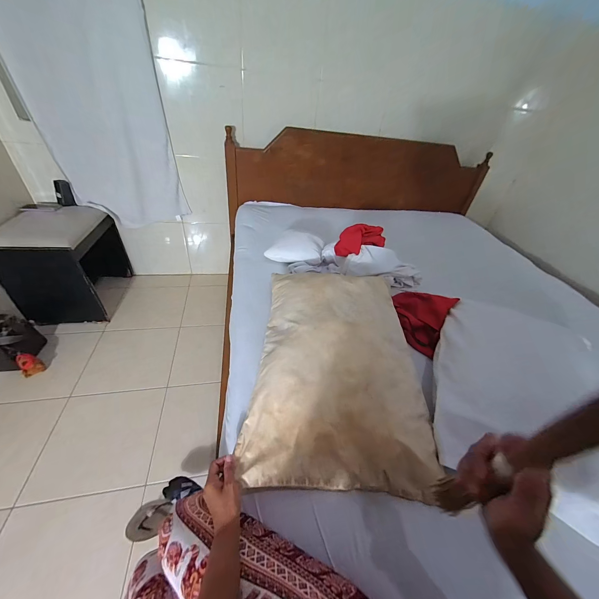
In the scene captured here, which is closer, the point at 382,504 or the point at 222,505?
the point at 222,505

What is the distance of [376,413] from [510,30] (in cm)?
180.3

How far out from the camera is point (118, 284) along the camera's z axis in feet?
6.096

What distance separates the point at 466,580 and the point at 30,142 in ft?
7.566

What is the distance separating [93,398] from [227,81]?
1701mm

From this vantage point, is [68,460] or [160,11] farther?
[160,11]

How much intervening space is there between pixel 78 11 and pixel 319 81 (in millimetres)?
1064

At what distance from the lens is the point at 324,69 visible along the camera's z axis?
4.398ft

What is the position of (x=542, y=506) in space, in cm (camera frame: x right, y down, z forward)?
(21.9, 18.7, 23.6)

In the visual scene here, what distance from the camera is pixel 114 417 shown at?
3.818 feet

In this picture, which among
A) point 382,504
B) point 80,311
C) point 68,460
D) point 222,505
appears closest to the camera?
point 222,505

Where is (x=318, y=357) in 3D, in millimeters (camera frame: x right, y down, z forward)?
(43, 132, 599)

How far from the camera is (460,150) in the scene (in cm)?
176.6

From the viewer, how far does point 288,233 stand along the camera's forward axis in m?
1.175

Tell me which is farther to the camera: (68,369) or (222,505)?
(68,369)

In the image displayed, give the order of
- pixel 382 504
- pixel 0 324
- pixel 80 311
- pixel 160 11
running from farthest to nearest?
pixel 80 311 → pixel 0 324 → pixel 160 11 → pixel 382 504

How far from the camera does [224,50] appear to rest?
1271 mm

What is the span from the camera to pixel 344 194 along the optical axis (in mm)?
1634

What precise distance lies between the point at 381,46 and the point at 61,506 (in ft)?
7.620

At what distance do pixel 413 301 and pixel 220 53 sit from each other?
1.485 metres

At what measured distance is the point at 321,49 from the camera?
4.205 feet

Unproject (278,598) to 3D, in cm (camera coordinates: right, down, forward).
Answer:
(-3.0, 42.2, 36.9)

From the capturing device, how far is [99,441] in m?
1.084
